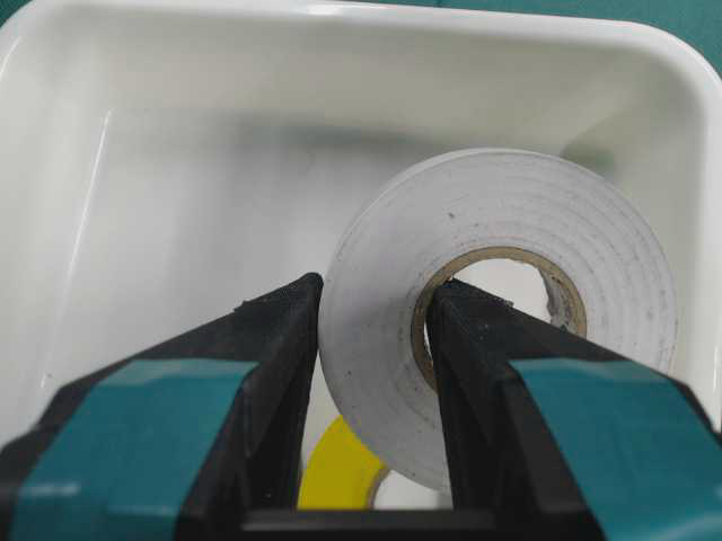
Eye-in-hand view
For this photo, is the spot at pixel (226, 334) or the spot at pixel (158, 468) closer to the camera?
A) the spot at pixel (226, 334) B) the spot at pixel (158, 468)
B) the spot at pixel (158, 468)
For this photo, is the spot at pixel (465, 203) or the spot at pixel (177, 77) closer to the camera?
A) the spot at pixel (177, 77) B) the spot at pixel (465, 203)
B) the spot at pixel (465, 203)
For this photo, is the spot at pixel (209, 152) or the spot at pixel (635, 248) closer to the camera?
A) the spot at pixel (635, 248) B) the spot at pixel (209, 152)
A) the spot at pixel (635, 248)
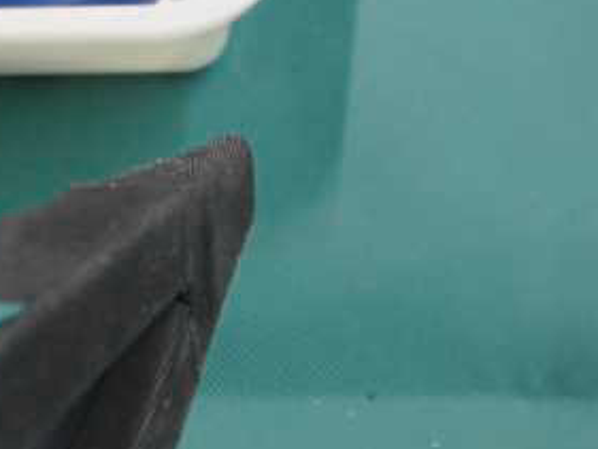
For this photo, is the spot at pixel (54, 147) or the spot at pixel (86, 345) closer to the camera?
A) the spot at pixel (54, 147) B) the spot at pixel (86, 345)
B) the spot at pixel (86, 345)
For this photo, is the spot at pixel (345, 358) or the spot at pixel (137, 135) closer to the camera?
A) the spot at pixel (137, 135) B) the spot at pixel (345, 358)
B) the spot at pixel (345, 358)
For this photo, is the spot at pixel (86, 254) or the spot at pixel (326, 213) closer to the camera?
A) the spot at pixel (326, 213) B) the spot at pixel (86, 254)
B) the spot at pixel (86, 254)
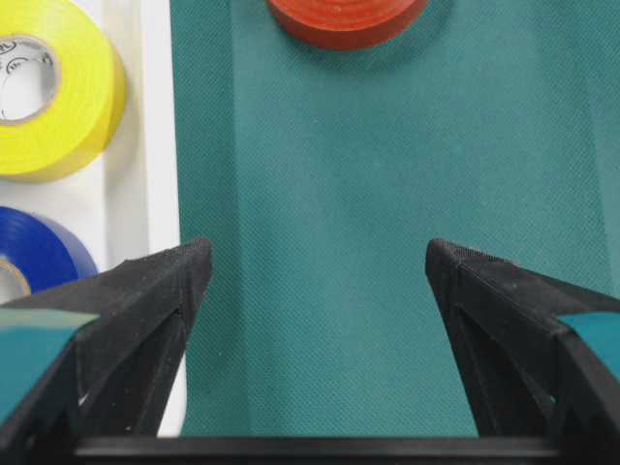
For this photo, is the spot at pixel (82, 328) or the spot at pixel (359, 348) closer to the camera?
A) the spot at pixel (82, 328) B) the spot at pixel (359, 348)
A) the spot at pixel (82, 328)
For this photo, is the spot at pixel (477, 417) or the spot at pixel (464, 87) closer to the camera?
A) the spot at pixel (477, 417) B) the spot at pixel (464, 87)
A) the spot at pixel (477, 417)
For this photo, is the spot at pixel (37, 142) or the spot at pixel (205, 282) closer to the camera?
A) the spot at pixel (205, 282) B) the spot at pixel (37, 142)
A) the spot at pixel (205, 282)
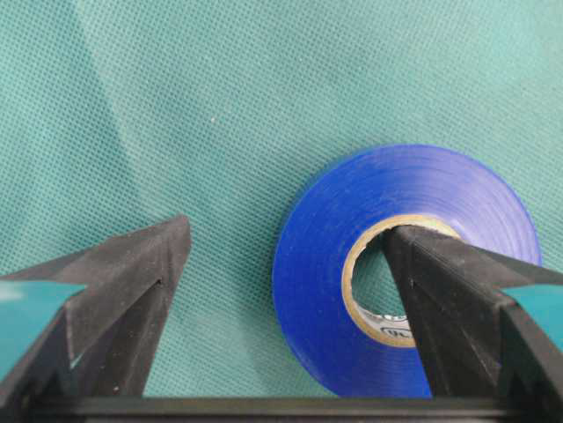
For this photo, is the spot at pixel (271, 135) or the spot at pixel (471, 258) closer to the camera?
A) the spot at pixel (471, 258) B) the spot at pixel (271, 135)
A) the spot at pixel (471, 258)
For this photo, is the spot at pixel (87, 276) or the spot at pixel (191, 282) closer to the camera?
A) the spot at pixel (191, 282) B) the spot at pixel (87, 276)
B) the spot at pixel (87, 276)
